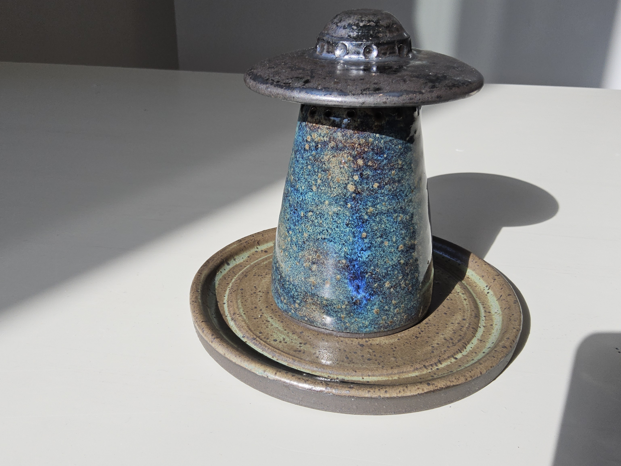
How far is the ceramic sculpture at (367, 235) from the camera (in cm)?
23.1
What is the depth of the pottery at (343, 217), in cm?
23.1
